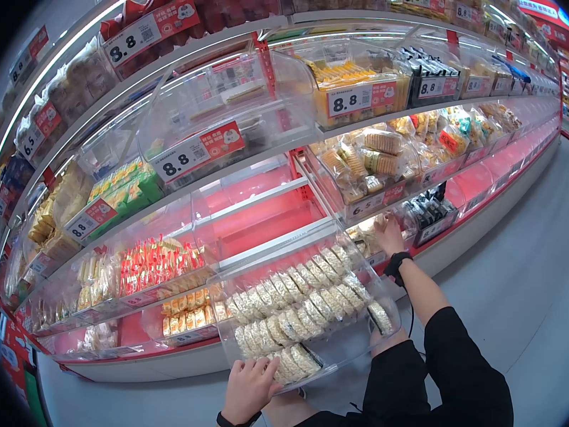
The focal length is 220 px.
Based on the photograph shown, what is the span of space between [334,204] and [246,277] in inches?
12.36

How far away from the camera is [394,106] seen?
1.345 feet

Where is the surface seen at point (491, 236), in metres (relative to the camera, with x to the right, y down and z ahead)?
(1.044, 0.112, 0.723)

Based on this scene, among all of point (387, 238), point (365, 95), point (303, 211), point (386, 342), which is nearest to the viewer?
point (365, 95)

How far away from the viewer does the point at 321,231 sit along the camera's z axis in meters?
0.553

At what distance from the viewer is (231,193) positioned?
1.247m

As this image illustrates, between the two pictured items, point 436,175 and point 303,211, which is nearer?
point 436,175

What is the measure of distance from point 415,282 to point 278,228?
0.646 meters

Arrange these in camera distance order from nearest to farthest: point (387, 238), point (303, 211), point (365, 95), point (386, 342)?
point (365, 95)
point (386, 342)
point (387, 238)
point (303, 211)

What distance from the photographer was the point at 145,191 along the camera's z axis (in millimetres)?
375

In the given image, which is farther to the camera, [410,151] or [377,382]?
[410,151]

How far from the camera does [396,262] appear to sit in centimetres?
44.8

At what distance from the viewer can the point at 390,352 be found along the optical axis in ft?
1.314

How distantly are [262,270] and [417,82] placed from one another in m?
0.585

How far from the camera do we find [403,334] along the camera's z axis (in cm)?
42.4

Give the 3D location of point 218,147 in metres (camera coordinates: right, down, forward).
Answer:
(-0.119, -0.117, 0.367)

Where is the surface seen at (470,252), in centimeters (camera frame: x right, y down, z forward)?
(88.0, 18.5, 74.9)

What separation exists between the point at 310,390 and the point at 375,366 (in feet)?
1.522

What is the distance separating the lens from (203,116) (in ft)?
2.284

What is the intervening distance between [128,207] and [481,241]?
1369 mm

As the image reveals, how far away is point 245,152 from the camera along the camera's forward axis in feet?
1.317

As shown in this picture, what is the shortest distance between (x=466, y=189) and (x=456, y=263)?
1.145 ft

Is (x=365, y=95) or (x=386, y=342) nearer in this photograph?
(x=365, y=95)
